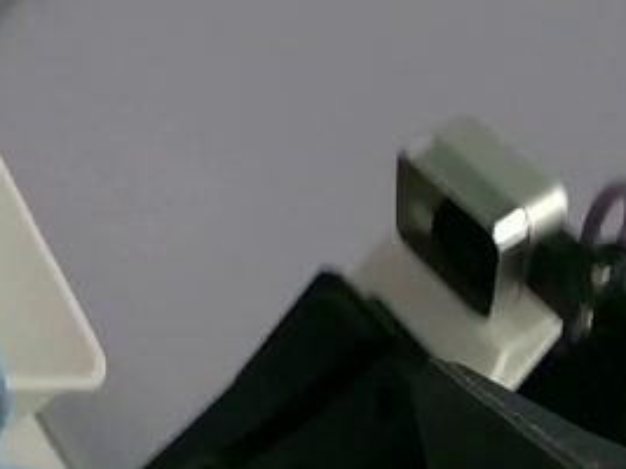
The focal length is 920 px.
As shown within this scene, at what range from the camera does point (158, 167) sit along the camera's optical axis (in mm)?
917

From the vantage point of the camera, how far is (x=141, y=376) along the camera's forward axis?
92.2 cm

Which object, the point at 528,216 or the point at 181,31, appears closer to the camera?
the point at 528,216

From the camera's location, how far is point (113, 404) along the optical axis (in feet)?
3.06

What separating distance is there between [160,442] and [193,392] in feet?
0.21

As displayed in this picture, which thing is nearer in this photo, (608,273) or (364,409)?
(364,409)

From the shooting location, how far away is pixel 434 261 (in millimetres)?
271

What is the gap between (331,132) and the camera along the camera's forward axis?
0.86m

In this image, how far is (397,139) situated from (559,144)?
0.14 metres

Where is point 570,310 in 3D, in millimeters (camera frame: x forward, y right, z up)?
(257, 68, -21)

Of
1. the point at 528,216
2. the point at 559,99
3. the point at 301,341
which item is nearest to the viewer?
the point at 528,216

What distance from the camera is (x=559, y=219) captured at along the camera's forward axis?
246mm

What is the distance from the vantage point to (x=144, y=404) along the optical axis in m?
0.92

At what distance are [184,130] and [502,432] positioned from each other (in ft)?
2.66

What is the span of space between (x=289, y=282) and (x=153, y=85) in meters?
0.24

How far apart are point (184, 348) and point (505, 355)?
67.2cm

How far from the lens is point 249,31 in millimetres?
886

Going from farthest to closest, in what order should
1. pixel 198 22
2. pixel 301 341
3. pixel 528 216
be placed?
pixel 198 22, pixel 301 341, pixel 528 216

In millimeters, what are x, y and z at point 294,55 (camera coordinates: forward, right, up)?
(872, -20, 168)

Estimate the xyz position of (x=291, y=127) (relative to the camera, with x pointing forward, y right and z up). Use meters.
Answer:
(0.872, -0.022, 0.100)

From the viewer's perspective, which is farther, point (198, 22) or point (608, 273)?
point (198, 22)

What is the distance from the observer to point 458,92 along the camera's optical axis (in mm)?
823

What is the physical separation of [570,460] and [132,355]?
33.60 inches
